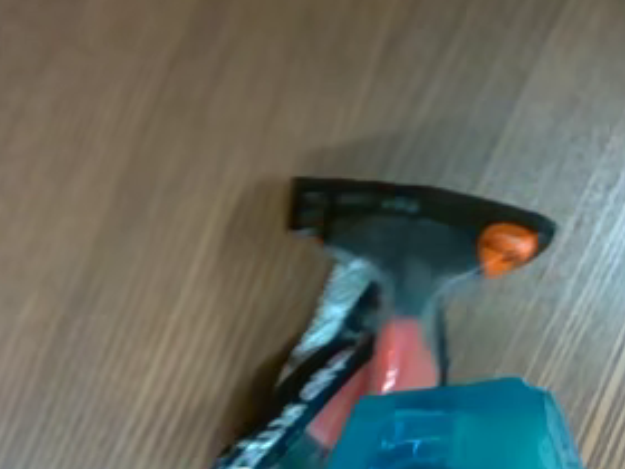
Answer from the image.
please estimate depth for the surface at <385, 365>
From the viewpoint of this photo, the surface at <385, 365> is 7.6 in away.
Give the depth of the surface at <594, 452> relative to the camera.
The depth of the surface at <594, 452> is 9.4 in.
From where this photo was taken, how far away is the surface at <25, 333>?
The camera is separated from the surface at <25, 333> by 8.2 in.
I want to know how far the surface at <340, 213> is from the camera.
The distance between the lens and the surface at <340, 213> is 8.1 in.
